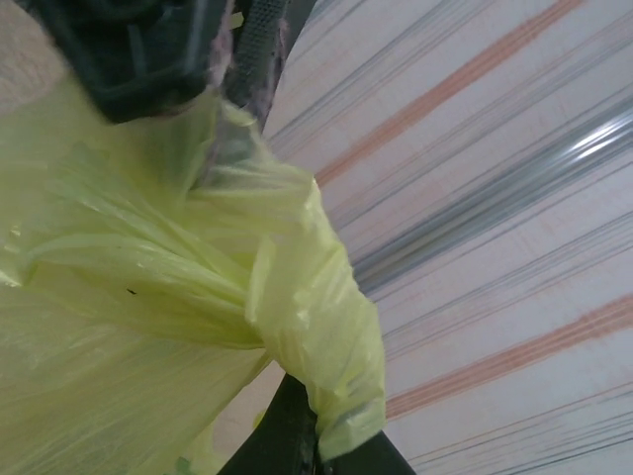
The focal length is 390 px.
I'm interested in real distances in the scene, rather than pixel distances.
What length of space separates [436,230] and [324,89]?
372mm

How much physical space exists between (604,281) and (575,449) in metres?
0.25

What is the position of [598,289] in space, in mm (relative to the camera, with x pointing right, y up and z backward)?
(424, -81, -575)

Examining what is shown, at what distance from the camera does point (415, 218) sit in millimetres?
802

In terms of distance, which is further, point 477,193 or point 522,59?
point 477,193

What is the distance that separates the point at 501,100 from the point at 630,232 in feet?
0.94

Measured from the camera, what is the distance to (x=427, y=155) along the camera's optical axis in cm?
71.4

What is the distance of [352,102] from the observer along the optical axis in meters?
0.65

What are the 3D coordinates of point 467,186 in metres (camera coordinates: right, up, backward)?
(0.299, 0.095, -0.759)

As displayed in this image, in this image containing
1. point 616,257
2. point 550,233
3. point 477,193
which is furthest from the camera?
point 477,193

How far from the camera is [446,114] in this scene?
667 millimetres

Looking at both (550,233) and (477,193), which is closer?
(550,233)

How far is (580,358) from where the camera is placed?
1.760ft

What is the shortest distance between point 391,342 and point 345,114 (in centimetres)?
42.9

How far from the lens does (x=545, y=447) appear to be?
49.9cm

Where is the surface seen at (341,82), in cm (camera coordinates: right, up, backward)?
(4.4, 24.4, -62.4)

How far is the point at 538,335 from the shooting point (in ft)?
1.93

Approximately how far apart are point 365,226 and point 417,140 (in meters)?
0.20

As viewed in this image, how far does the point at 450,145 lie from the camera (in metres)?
0.70

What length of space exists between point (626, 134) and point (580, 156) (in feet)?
0.24

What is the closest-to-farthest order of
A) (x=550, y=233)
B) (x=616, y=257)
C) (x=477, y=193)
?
(x=616, y=257)
(x=550, y=233)
(x=477, y=193)

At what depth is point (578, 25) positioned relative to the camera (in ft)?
1.94
